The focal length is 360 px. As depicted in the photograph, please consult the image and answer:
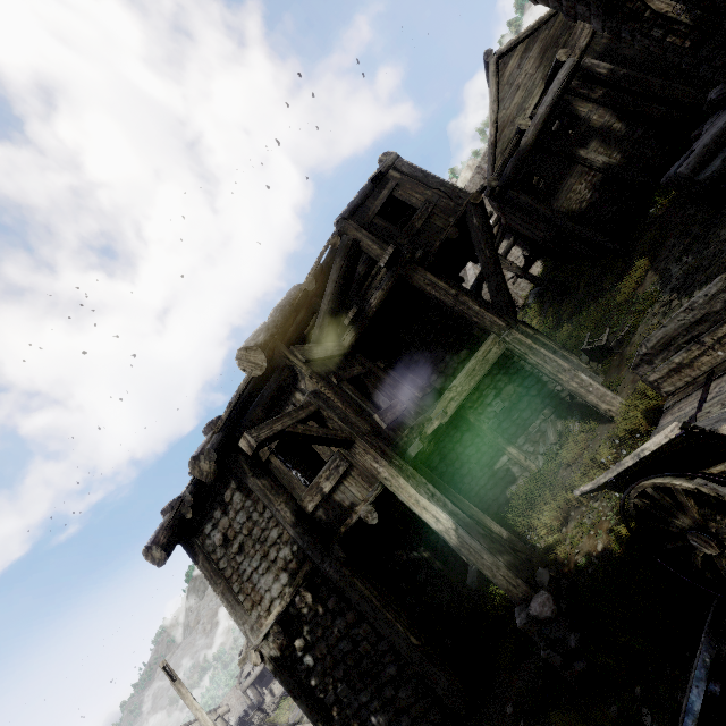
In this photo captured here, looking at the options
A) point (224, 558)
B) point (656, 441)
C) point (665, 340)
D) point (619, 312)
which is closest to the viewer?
point (656, 441)

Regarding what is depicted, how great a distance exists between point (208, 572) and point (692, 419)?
857 cm

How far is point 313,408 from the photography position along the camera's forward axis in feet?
15.8

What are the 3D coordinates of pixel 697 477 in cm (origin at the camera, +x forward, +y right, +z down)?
(281, 258, 88)

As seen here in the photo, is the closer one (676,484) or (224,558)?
(676,484)

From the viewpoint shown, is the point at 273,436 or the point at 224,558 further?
the point at 224,558

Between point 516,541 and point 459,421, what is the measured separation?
4878 mm

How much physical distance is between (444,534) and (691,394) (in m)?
3.12

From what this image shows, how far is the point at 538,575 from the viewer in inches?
167

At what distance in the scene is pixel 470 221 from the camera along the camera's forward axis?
31.6 feet

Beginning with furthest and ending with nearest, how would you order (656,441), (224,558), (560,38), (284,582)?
(560,38), (224,558), (284,582), (656,441)

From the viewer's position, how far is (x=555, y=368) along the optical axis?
698 centimetres

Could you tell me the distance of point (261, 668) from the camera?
104ft

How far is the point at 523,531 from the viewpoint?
7520mm

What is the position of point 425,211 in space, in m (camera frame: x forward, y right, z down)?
(10.00, 1.73, -4.17)

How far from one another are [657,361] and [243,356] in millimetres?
5761

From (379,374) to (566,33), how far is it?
16.7 meters

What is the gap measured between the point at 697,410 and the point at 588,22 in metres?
11.7

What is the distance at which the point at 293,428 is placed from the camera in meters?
4.32

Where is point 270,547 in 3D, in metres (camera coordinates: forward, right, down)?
(7.05, -1.80, 3.58)

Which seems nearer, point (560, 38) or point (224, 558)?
point (224, 558)

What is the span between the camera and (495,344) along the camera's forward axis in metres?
7.41

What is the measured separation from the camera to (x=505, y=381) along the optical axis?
954 centimetres
